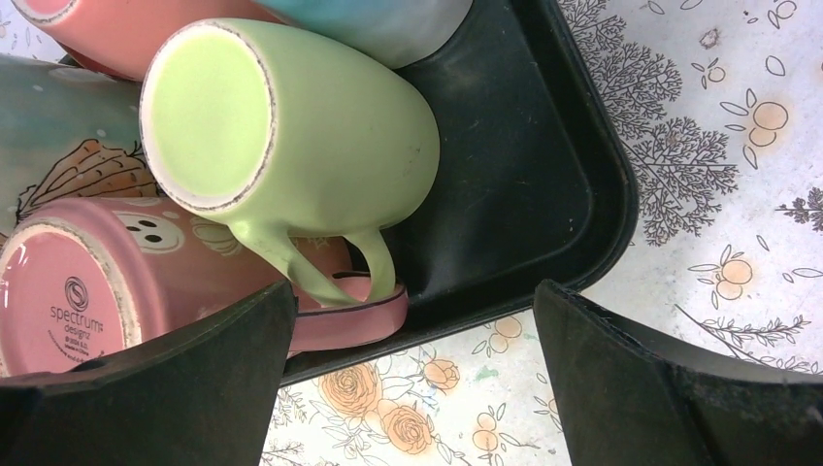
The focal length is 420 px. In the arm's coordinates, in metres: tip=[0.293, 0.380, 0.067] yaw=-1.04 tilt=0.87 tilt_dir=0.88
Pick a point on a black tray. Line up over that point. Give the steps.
Black tray: pixel (524, 218)
Going straight down, the gripper lands at: (462, 266)
Offset right in the picture ≈ 0.030 m
Offset up in the picture ≈ 0.024 m
Picture right, in the arm's axes = (cos(yaw), sin(yaw)) = (cos(-1.04), sin(-1.04)) = (0.506, -0.862)
Picture up, in the arm's axes = (-sin(yaw), cos(yaw)) = (0.862, 0.506)
Move = offset right * picture right + offset up * picture up = 0.030 * (0.506, -0.862) + 0.024 * (0.862, 0.506) = (0.036, -0.014) m
Goal = tip + move = (0.293, 0.380) + (0.036, -0.014) = (0.329, 0.366) m
Distance to move = sqrt(0.036^2 + (-0.014)^2) = 0.039 m
Lined up to begin with (within 0.02 m)? 0.039 >= 0.02, so no
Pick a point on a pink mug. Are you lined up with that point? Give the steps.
Pink mug: pixel (115, 31)
Going straight down, the gripper lands at: (462, 266)
Offset right in the picture ≈ -0.099 m
Offset up in the picture ≈ 0.093 m
Picture right, in the arm's axes = (cos(yaw), sin(yaw)) = (cos(-1.04), sin(-1.04)) = (0.506, -0.862)
Picture up, in the arm's axes = (-sin(yaw), cos(yaw)) = (0.862, 0.506)
Move = offset right * picture right + offset up * picture up = -0.099 * (0.506, -0.862) + 0.093 * (0.862, 0.506) = (0.030, 0.132) m
Goal = tip + move = (0.293, 0.380) + (0.030, 0.132) = (0.323, 0.512) m
Distance to move = sqrt(0.030^2 + 0.132^2) = 0.135 m
Lined up (within 0.02 m)? 0.135 >= 0.02, so no
